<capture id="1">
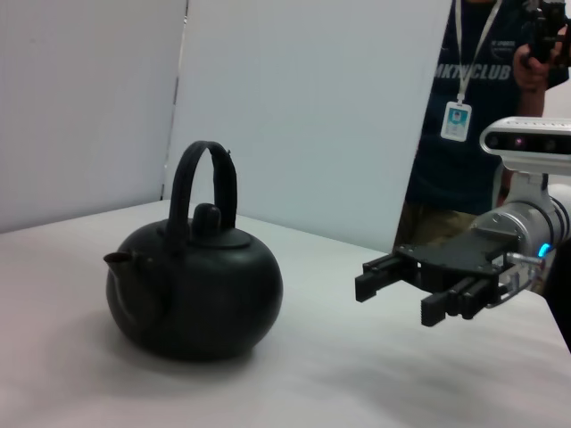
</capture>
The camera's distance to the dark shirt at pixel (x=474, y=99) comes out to 133 centimeters.
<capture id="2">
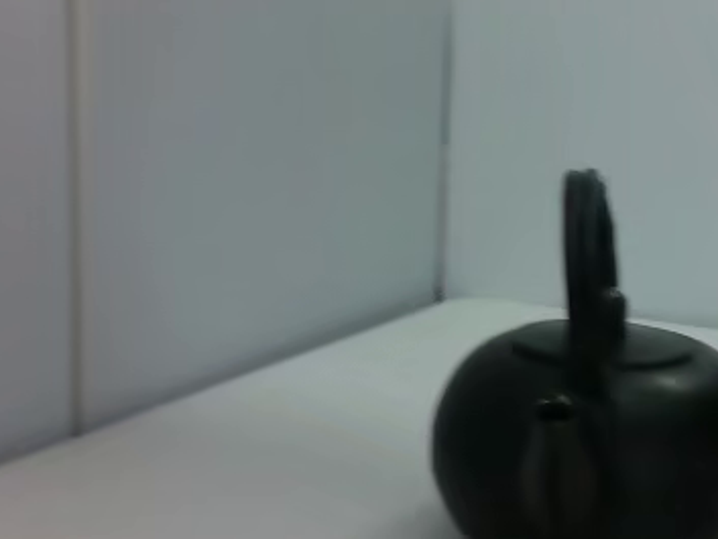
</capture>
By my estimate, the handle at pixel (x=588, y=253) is 44 centimeters from the camera.
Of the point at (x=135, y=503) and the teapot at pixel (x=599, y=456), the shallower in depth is the teapot at pixel (x=599, y=456).
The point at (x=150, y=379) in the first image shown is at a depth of 36 centimeters.
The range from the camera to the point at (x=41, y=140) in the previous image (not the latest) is 63 centimeters.
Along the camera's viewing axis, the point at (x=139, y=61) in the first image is 77 centimeters out.
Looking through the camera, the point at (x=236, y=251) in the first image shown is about 39 centimeters away.
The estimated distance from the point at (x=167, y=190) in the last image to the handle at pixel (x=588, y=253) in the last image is 31 centimeters.
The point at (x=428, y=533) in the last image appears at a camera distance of 52 centimeters.
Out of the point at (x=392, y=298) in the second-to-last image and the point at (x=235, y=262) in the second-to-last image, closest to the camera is the point at (x=235, y=262) in the second-to-last image.
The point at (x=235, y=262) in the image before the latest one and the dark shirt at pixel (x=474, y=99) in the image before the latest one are 112 centimeters apart.
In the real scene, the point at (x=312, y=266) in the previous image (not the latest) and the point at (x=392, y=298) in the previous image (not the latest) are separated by 12 centimeters, point to point.
